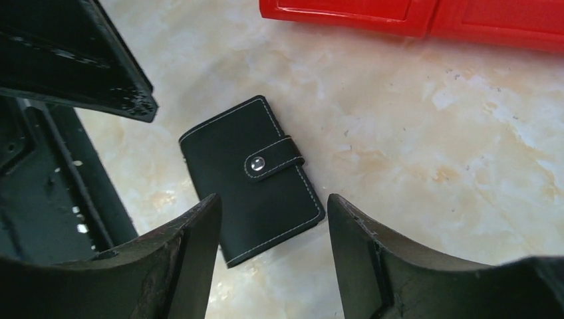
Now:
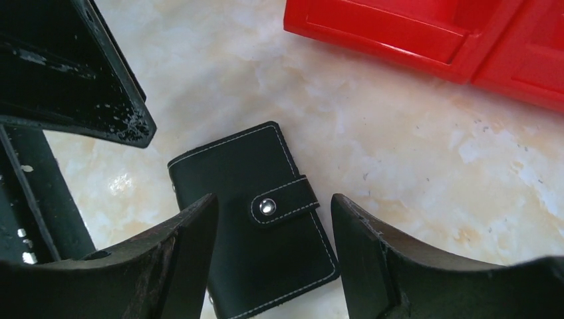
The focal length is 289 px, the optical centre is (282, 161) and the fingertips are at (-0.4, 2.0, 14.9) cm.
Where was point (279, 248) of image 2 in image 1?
[270, 197]
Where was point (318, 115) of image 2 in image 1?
[302, 87]
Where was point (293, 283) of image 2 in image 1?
[284, 225]
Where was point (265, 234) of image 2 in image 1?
[257, 187]
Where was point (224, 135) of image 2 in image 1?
[221, 112]
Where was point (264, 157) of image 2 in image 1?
[254, 125]
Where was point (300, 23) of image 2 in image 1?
[273, 9]
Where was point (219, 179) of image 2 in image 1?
[218, 146]
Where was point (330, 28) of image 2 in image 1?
[298, 8]
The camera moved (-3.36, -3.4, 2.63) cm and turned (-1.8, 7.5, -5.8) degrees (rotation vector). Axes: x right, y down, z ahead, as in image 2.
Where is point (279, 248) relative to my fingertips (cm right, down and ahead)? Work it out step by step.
Same point in image 1: (270, 197)
Lens distortion: small
Corrected for the turn = (270, 197) rotated by (1.8, -7.5, 5.8) degrees = (229, 185)
Disparity in y = 185 - 248 = -63 px
Pixels from centre = 185 - 161 = 24 px
Depth = (focal length * move down - pixels from centre * move ahead) / disparity = (289 * (-3.4) - 24 * 2.63) / (-63) = (-982.6 - 63.12) / (-63) = -1045.72 / (-63) = 16.6 cm
Right of the camera = (x - centre x) * depth / focal length = (279 - 282) * 16.6 / 289 = -0.2 cm
Down from the camera = (y - centre y) * depth / focal length = (248 - 161) * 16.6 / 289 = 5.0 cm
From the fingertips = (right, down, depth) - fingertips = (-0.2, 5.0, 16.6) - (-0.4, 2.0, 14.9) = (0.2, 3.0, 1.7) cm
Between the fingers? no
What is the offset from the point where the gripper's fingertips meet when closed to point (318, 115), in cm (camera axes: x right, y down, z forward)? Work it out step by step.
Same point in image 1: (302, 87)
Lens distortion: small
Corrected for the turn = (302, 87) rotated by (1.8, -7.5, 5.8) degrees = (272, 78)
Disparity in x = 272 - 318 = -46 px
Pixels from centre = 272 - 282 = -10 px
Depth = (focal length * move right - pixels from centre * move ahead) / disparity = (289 * (-3.36) - (-10) * 2.63) / (-46) = (-971.04 - (-26.3)) / (-46) = -944.74 / (-46) = 20.5 cm
Right of the camera = (x - centre x) * depth / focal length = (318 - 282) * 20.5 / 289 = 2.6 cm
Down from the camera = (y - centre y) * depth / focal length = (115 - 161) * 20.5 / 289 = -3.3 cm
From the fingertips = (right, down, depth) - fingertips = (2.6, -3.3, 20.5) - (-0.4, 2.0, 14.9) = (3.0, -5.3, 5.6) cm
Between the fingers? no
